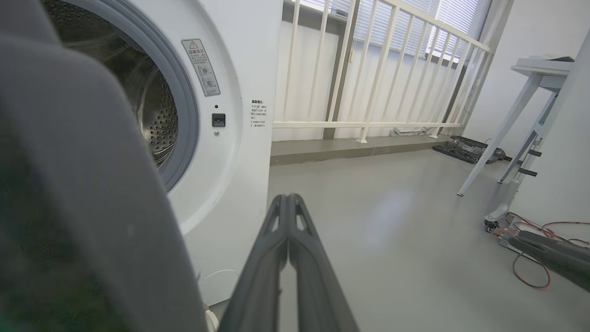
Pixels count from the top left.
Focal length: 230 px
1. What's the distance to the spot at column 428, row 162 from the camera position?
168.6 centimeters or so.
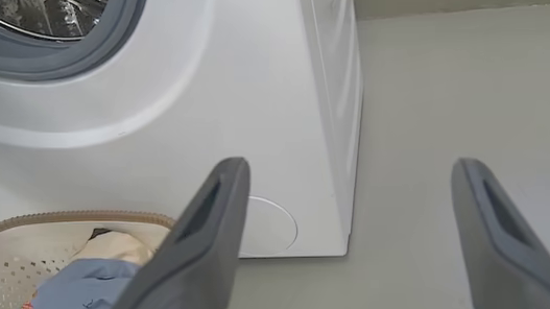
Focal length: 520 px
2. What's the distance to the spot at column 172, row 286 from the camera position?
7.7 centimeters or so.
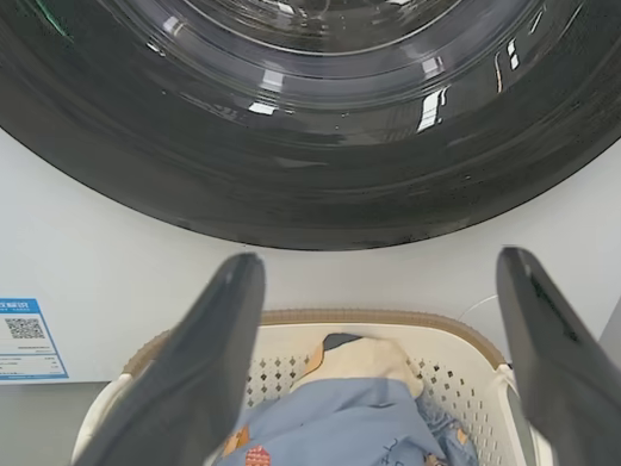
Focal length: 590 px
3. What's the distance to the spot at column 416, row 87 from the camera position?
37.4 centimeters or so.
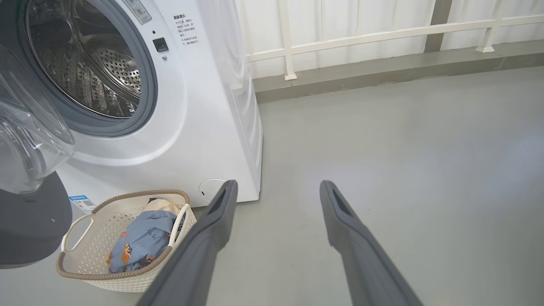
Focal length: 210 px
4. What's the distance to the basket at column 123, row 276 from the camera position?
35.4 centimeters or so.
